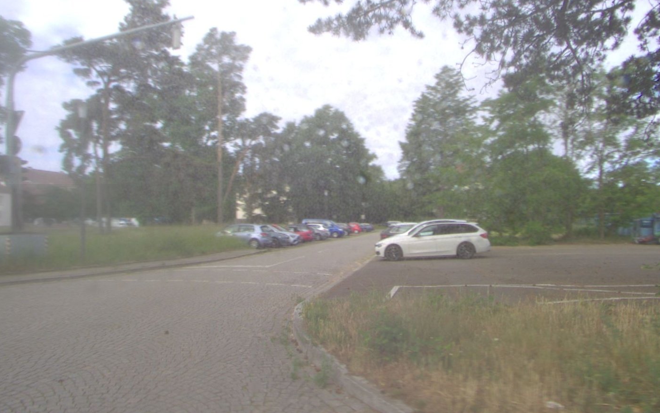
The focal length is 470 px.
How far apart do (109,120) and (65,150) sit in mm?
50434

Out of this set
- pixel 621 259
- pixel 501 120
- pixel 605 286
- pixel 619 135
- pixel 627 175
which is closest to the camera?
pixel 605 286

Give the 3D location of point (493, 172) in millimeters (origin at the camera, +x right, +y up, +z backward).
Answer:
(9118, 1823, -26103)

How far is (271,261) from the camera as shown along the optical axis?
17917 mm

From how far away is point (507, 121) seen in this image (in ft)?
91.2

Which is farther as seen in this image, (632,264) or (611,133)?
(611,133)

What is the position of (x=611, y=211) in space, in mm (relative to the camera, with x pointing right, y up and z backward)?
(15830, -283, -26328)

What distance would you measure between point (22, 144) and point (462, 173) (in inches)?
864

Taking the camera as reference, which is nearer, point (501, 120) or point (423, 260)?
point (423, 260)

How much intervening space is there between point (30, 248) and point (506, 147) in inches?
918

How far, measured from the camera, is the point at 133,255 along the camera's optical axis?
17395 mm

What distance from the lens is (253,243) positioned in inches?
1072

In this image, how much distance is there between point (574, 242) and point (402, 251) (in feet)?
43.7

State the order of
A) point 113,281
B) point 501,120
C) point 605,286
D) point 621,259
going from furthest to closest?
point 501,120 > point 621,259 > point 113,281 > point 605,286

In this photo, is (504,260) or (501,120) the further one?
(501,120)

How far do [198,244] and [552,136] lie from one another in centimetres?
1932

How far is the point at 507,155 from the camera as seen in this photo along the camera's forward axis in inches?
1094

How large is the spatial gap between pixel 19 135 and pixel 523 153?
2486 cm

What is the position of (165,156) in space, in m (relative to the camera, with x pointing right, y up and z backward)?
(-9.71, 2.79, -27.36)

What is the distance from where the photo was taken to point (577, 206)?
91.5ft

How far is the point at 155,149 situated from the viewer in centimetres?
2853

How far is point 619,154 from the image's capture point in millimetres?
25464

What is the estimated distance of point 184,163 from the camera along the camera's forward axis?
2751 centimetres
